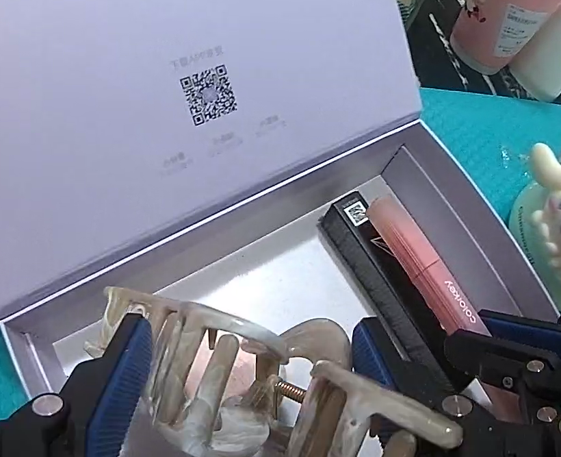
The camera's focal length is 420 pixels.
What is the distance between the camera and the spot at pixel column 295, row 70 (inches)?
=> The depth is 6.5 inches.
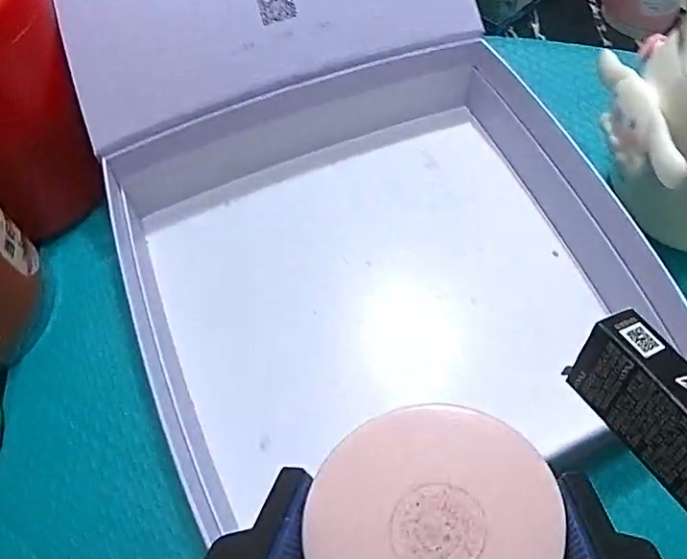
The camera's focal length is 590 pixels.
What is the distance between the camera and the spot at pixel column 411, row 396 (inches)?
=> The depth is 10.7 inches.
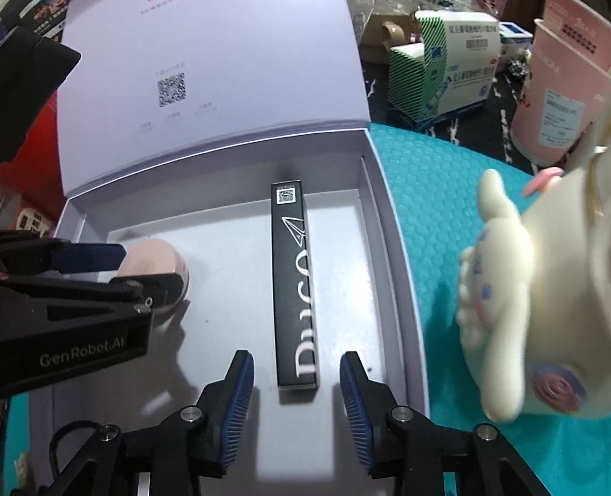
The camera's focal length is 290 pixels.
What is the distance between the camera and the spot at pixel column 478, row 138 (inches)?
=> The depth is 9.0 inches.
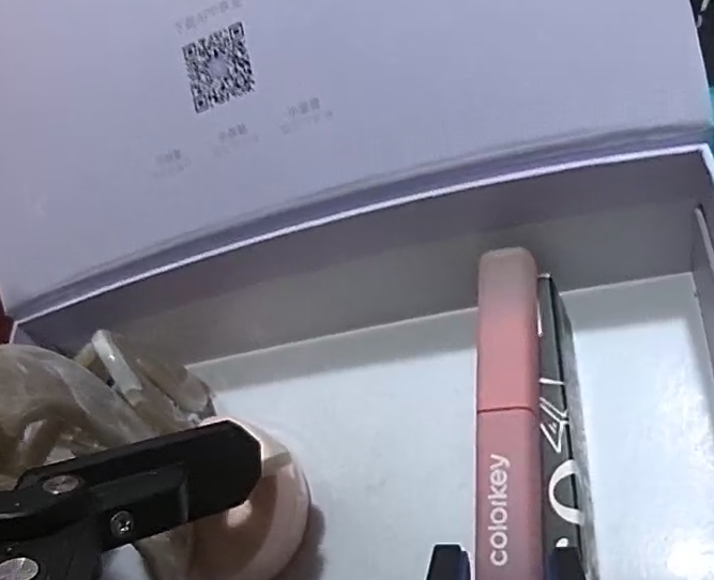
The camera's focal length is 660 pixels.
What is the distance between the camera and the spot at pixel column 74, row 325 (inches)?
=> The depth is 8.3 inches.
